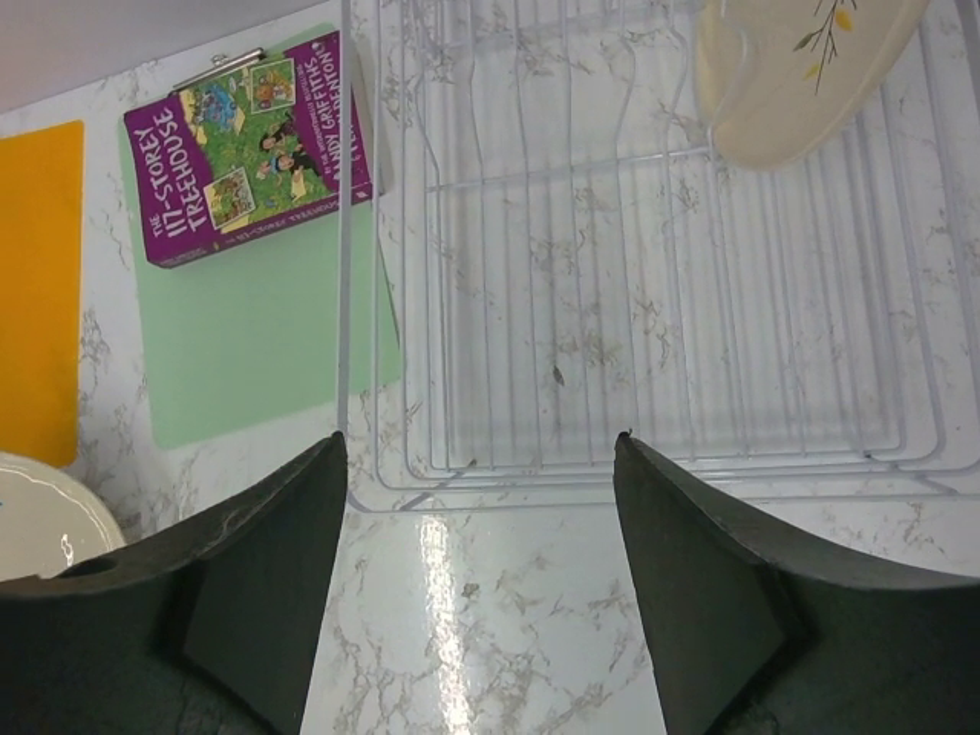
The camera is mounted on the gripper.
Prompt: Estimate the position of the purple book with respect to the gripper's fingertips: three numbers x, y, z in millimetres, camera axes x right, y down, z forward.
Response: (-192, -187, 311)

